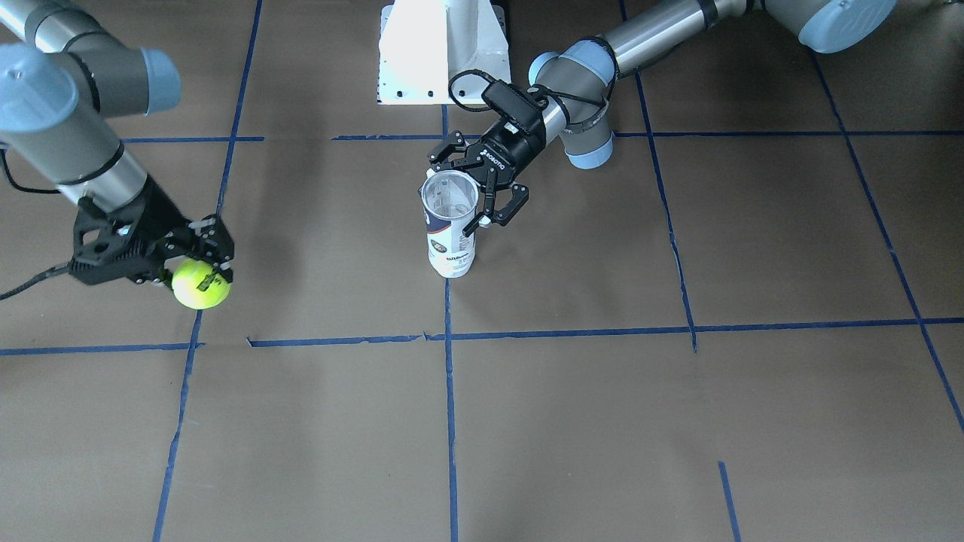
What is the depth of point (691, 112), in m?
1.058
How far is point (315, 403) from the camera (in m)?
0.783
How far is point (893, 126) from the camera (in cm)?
106.4
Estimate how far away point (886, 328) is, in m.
0.877
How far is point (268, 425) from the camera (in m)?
0.769
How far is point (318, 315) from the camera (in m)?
0.842
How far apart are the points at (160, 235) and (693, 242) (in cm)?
81.1
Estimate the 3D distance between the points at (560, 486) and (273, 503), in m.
0.406
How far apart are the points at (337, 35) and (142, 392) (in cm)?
77.1
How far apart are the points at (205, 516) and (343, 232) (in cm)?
46.9
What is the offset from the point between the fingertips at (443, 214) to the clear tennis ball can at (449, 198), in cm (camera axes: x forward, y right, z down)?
5.4, 0.6, -3.0
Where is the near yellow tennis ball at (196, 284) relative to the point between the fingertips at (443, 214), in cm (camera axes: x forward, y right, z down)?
-5.9, -30.9, 9.6
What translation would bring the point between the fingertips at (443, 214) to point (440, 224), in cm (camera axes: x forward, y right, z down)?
-1.1, -0.3, 1.6
